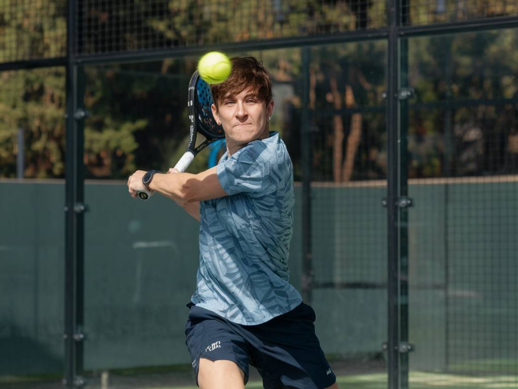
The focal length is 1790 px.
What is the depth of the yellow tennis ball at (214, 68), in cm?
585.2
